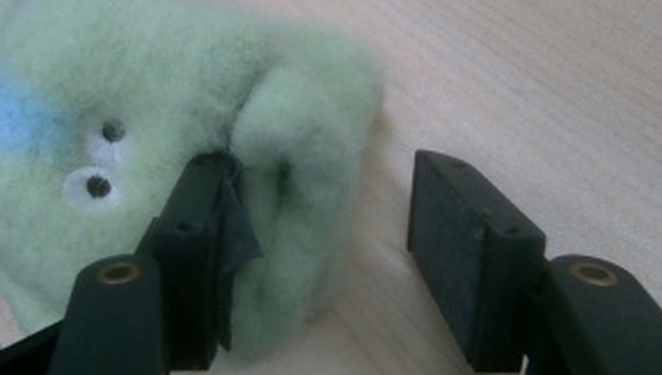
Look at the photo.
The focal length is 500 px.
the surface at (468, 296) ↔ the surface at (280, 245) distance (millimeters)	51
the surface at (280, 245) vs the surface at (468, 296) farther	surface at (280, 245)
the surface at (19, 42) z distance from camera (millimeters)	109
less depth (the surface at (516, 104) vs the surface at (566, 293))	surface at (566, 293)
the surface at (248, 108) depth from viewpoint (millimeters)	108
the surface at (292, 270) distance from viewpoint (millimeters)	114
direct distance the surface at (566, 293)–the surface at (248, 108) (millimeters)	70
